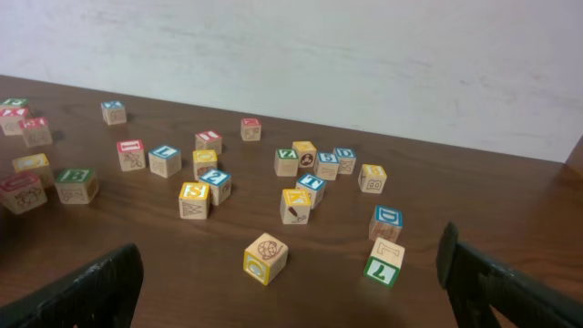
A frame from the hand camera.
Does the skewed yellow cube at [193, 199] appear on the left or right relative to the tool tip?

left

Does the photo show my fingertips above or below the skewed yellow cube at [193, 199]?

below

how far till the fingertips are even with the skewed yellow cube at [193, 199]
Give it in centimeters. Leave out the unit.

20.4

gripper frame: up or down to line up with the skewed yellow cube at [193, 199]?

down

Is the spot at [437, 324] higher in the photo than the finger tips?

no

